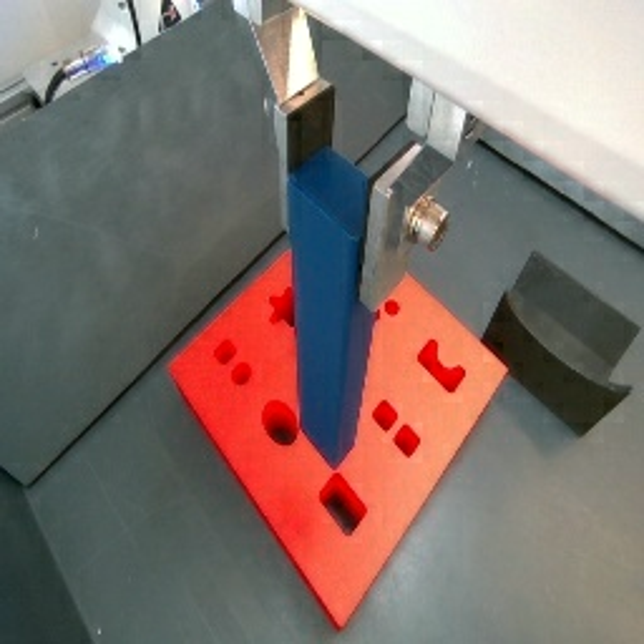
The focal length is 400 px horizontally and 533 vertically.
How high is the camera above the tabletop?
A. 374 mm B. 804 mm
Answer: A.
